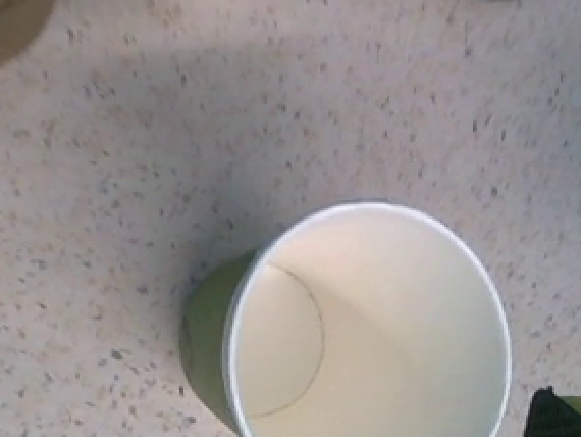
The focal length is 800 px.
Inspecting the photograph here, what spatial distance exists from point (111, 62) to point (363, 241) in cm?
13.3

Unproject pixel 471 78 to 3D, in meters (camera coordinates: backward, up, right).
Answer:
(-0.382, 0.068, 0.087)

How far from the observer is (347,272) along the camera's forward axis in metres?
0.293

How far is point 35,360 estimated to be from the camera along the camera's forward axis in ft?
0.971

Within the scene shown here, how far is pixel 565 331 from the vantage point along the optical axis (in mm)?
387

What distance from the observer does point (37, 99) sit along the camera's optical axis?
304 millimetres

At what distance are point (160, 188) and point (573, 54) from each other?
228 mm

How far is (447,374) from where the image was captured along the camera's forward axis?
260 millimetres

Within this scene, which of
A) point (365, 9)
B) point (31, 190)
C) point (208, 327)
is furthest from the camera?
point (365, 9)

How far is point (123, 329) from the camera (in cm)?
30.9

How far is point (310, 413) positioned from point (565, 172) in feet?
0.595

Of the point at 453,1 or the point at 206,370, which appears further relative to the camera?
the point at 453,1

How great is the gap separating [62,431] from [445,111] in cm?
21.8

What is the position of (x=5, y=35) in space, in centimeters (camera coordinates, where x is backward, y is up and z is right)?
(-23.0, 5.5, -8.6)

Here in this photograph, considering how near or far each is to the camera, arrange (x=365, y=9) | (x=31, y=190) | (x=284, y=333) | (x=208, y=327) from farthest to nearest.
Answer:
(x=365, y=9), (x=284, y=333), (x=31, y=190), (x=208, y=327)

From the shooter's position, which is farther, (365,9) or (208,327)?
(365,9)

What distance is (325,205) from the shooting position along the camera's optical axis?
34.7 centimetres

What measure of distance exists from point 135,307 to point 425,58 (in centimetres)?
17.7

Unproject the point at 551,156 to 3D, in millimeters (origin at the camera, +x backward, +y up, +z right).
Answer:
(-395, 31, 127)

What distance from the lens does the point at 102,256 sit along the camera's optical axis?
0.309m

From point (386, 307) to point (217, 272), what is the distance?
0.062 metres

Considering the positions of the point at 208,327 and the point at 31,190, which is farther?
the point at 31,190

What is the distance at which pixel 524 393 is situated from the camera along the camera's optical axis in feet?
1.228
